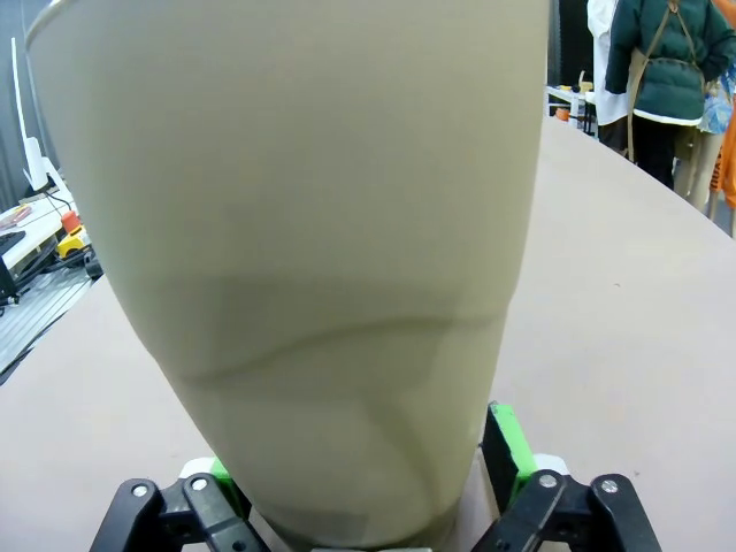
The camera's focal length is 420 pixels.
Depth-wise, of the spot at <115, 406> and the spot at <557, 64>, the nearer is the spot at <115, 406>.
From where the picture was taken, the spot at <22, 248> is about six hundred seventy-eight millimetres away.
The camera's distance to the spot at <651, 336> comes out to two hundred two millimetres.
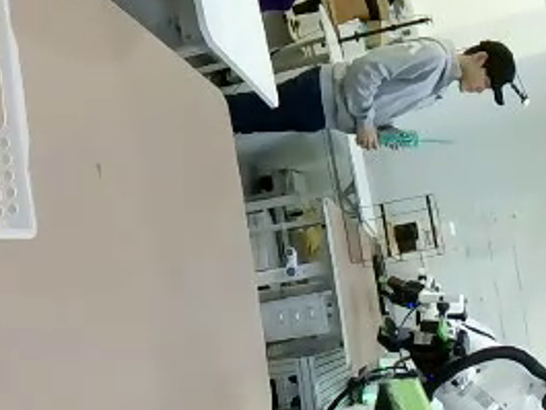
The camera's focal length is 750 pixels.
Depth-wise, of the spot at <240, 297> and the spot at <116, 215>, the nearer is the spot at <116, 215>.
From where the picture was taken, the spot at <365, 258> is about three thousand twenty-three millimetres away.
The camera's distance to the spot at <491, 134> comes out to four thousand seven hundred forty-one millimetres.
